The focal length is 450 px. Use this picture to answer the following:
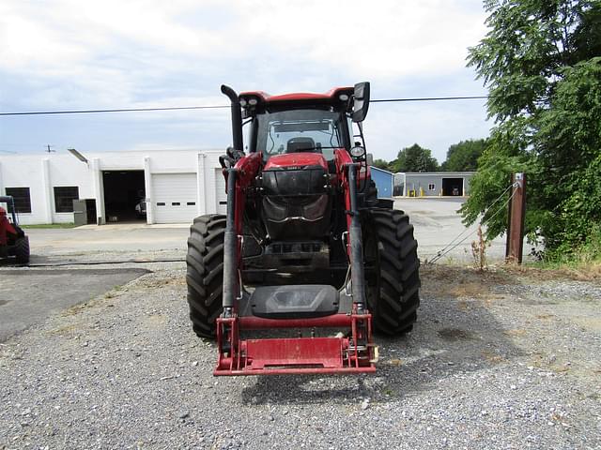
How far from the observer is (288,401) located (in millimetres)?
3383

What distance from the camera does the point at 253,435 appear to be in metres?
2.96

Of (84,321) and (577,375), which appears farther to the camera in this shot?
(84,321)

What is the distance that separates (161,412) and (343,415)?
131cm

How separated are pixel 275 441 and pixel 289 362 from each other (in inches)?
22.9

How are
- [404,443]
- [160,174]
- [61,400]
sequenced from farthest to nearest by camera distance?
[160,174] → [61,400] → [404,443]

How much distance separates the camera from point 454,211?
1171 inches

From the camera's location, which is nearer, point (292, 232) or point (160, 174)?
point (292, 232)

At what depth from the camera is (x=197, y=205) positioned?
80.2ft

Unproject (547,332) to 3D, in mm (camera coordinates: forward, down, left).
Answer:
(4867, 1164, -2668)

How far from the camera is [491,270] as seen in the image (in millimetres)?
8281

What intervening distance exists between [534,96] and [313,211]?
754 cm

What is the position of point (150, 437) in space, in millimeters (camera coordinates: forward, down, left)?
(2949, 1395, 982)

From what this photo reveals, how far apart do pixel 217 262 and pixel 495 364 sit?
2.67 m

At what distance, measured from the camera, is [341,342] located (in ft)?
11.0

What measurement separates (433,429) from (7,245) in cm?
1214

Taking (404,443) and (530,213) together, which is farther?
(530,213)

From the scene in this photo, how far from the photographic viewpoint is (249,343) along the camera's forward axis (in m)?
3.41

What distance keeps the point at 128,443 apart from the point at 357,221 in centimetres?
235

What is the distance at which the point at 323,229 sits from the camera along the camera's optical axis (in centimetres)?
447

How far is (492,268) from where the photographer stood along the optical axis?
8469 mm

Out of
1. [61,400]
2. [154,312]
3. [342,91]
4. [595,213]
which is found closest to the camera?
[61,400]

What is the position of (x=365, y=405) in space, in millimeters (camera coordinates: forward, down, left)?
(3271, 1315, -475)
